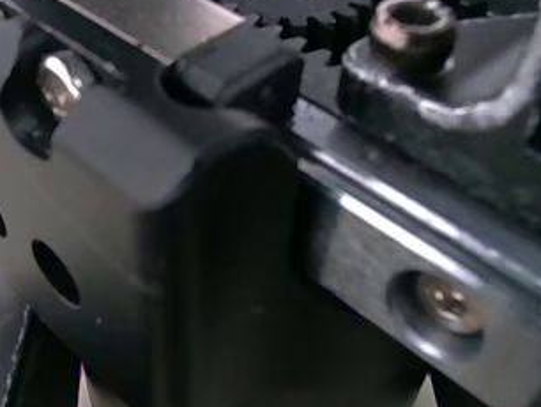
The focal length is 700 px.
the spot at (34, 16) distance from lens - 5.2 cm.
the spot at (416, 216) distance from viewpoint - 5.0 cm.
the spot at (310, 161) distance to camera - 5.2 cm.
the spot at (264, 23) camera range - 5.9 cm.
distance the spot at (451, 347) to the spot at (264, 23) - 3.0 cm.
